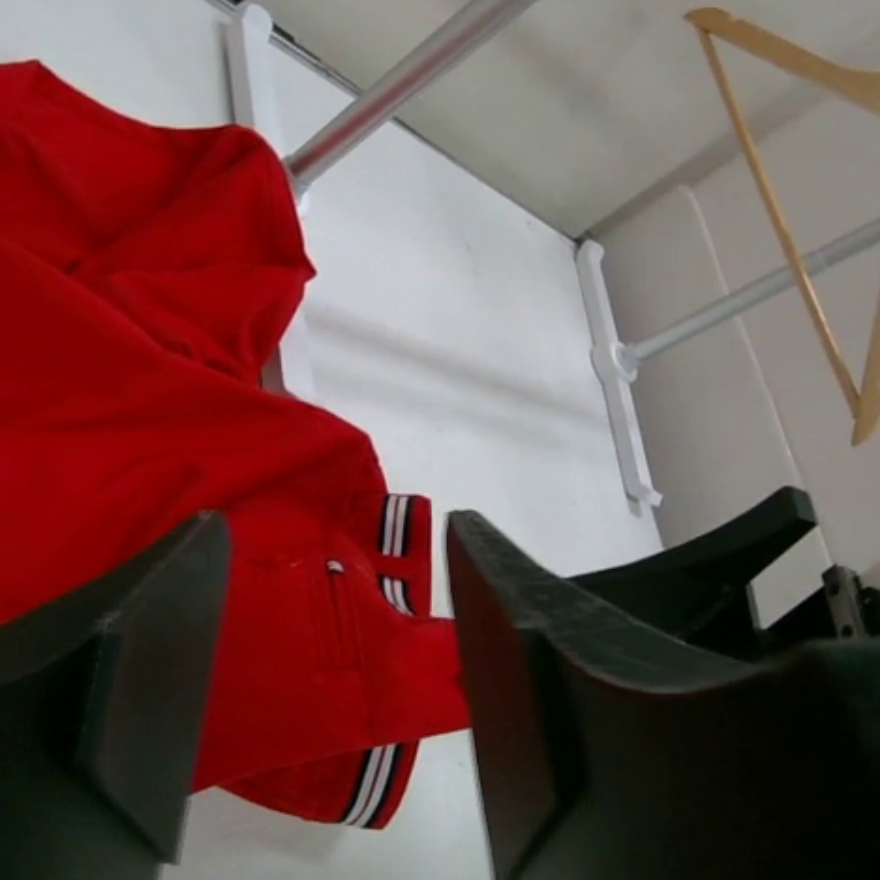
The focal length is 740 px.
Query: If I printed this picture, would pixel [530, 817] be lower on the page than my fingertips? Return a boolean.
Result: True.
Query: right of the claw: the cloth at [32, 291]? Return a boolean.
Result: false
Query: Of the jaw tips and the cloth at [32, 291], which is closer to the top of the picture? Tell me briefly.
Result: The cloth at [32, 291] is closer to the top edge than the jaw tips.
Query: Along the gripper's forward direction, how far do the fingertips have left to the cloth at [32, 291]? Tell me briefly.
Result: Something like 155 millimeters.
